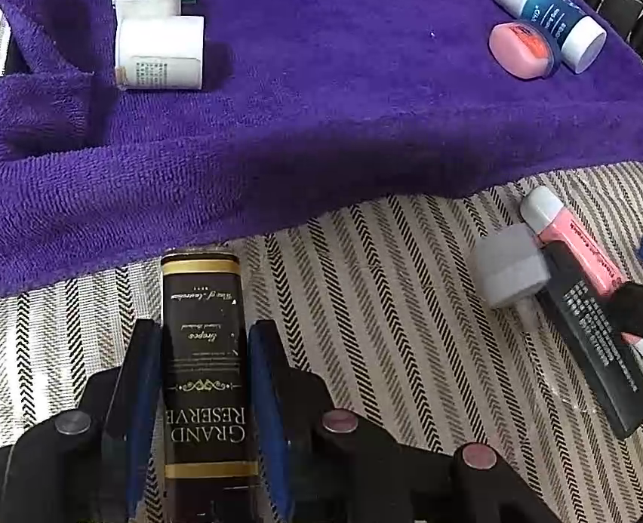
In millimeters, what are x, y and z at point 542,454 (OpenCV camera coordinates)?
(76, 63, 131)

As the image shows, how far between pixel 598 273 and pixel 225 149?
5.73 inches

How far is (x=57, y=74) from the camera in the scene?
0.123 metres

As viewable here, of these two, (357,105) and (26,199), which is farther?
(357,105)

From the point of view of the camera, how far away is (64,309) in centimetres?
11.8

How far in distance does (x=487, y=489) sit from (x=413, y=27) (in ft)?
0.713

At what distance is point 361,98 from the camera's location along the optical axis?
0.591 feet

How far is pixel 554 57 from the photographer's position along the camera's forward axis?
211 mm

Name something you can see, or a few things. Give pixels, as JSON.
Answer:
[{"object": "purple towel", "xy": [324, 115]}]

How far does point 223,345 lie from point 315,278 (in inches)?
1.55

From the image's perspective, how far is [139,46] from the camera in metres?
0.135

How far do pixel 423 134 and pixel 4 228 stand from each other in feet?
0.402

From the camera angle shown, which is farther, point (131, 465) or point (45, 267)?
point (45, 267)

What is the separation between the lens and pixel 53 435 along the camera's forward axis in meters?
0.068

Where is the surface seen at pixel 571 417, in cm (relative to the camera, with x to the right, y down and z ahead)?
(9.1, 5.5, 14.0)

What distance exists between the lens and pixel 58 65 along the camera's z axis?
12.9 cm

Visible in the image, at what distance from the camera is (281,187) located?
13.0 cm

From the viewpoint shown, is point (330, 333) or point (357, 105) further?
point (357, 105)
